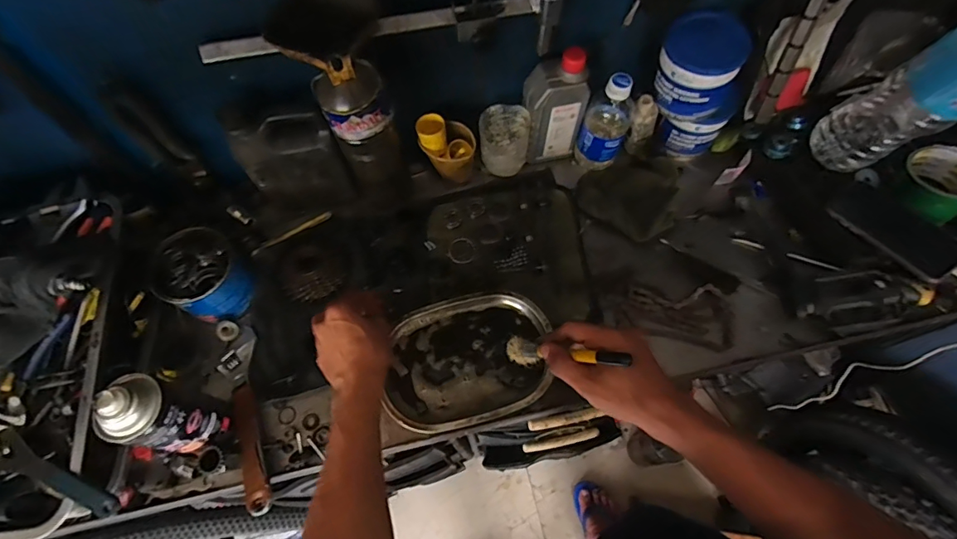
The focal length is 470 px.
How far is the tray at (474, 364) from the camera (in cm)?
58.8
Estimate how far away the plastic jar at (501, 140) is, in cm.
69.5
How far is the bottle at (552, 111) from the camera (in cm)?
66.8
